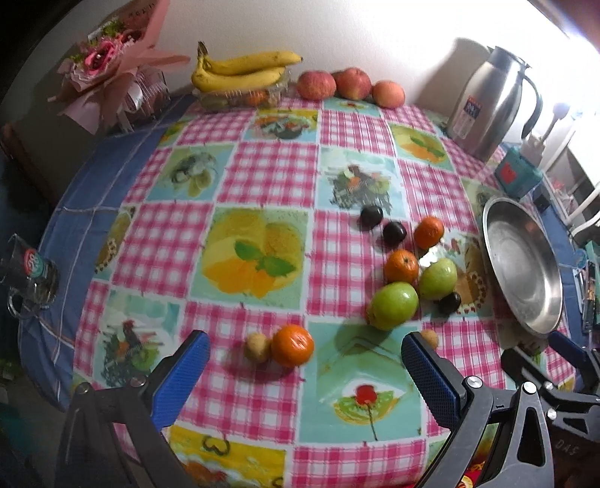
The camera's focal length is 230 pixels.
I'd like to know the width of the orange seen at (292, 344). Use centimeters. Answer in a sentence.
To fit around the orange seen at (292, 344), the fingers should spread 3.2 centimeters.

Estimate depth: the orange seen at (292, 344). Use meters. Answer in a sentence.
The camera sees the orange seen at (292, 344) at a depth of 0.163 meters.

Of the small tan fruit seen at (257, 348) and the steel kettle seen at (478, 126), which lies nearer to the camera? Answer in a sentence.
Between the steel kettle seen at (478, 126) and the small tan fruit seen at (257, 348), the nearer to the camera turns out to be the small tan fruit.

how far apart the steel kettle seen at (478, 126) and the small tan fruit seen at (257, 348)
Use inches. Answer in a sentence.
The direct distance between the steel kettle seen at (478, 126) and the small tan fruit seen at (257, 348) works out to 20.4 inches.

